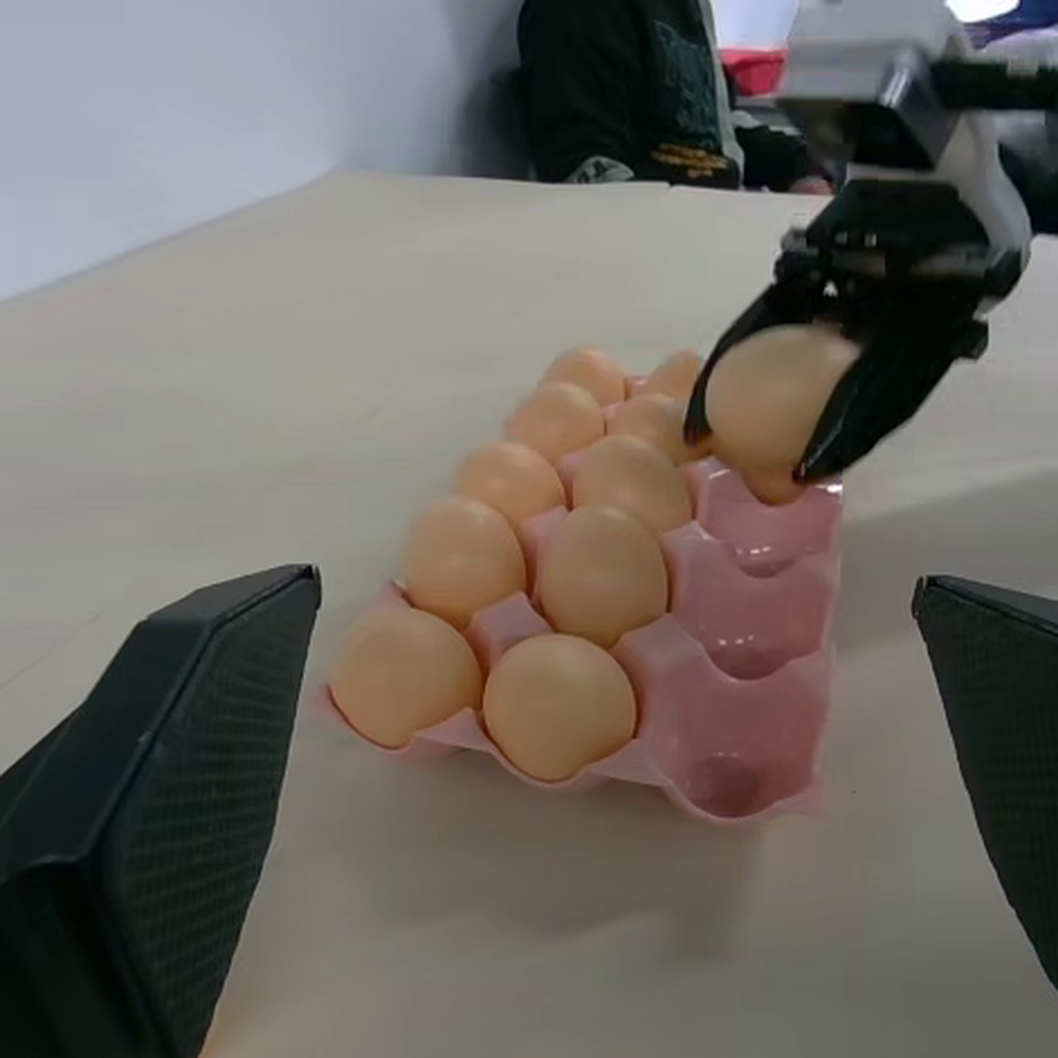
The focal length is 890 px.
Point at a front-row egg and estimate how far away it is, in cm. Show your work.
Location: (407, 672)
Edges: (337, 705), (462, 638)
Apparent size = sqrt((462 - 337)^2 + (705 - 638)^2) = 142 px
Physical size ≈ 3.7 cm
Depth = focal length * physical size / apparent size = 890 * 3.7 / 142 = 23.2 cm
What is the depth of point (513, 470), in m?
0.299
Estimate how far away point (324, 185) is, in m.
0.847
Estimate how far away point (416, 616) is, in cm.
24.1
